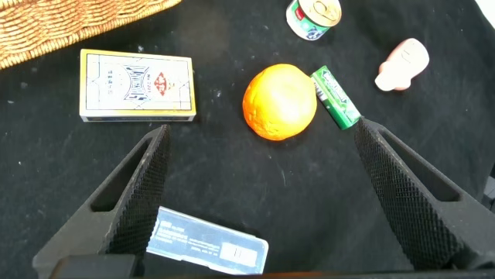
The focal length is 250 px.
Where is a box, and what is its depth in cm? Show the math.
Location: (136, 84)
Edge pixels: (137, 53), (137, 121)
Apparent size = 121 - 53 = 68 px
Real size: about 6.3 cm
Depth = focal length * real size / apparent size = 250 * 6.3 / 68 = 23.2 cm
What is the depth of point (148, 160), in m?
0.094
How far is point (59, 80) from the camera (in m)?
0.218
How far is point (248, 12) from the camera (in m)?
0.312
